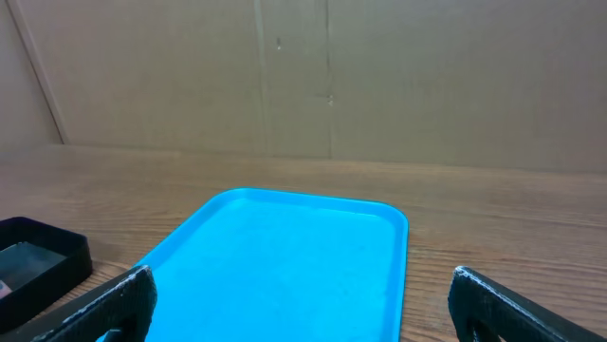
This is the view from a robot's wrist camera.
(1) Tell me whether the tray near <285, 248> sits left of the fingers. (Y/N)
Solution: Y
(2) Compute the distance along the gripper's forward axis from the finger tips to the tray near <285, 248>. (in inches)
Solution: 9.5
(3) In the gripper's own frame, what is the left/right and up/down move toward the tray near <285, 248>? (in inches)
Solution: 0.8 left, 7.1 down
